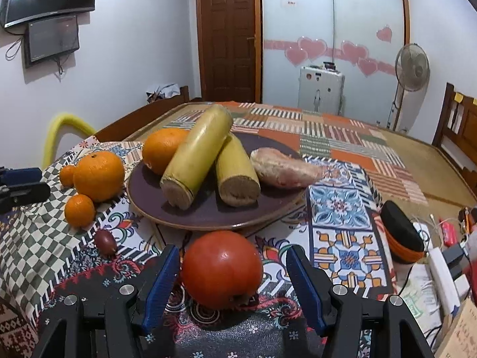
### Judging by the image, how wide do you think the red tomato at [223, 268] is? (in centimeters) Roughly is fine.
about 5 cm

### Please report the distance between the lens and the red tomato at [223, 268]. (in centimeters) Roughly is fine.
about 10 cm

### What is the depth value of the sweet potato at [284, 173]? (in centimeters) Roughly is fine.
about 17 cm

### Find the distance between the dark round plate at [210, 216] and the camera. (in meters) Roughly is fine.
about 0.17 m

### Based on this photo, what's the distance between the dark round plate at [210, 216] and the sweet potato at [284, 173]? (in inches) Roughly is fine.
about 3 in

